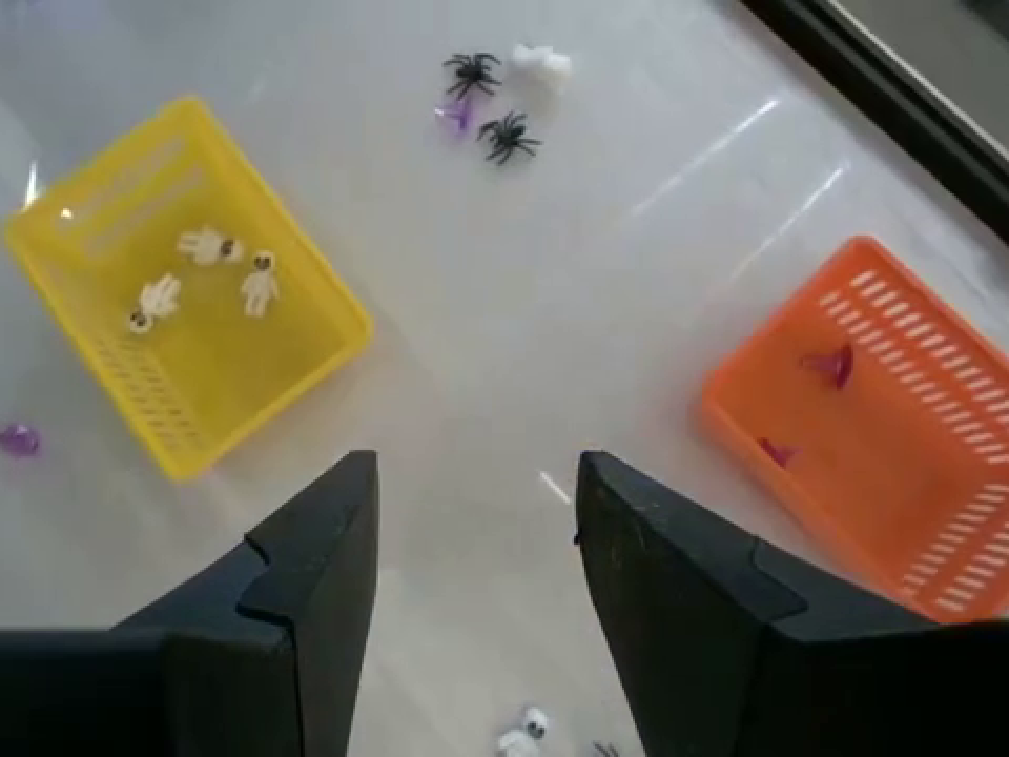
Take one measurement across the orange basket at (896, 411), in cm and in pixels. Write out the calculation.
Actual span: about 11.5 cm
Edge pixels: (815, 539), (991, 347)
Span in pixels = sqrt((991 - 815)^2 + (539 - 347)^2) = 260 px
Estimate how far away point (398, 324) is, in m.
0.364
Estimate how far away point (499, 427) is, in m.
0.353
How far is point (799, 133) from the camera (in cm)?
38.0
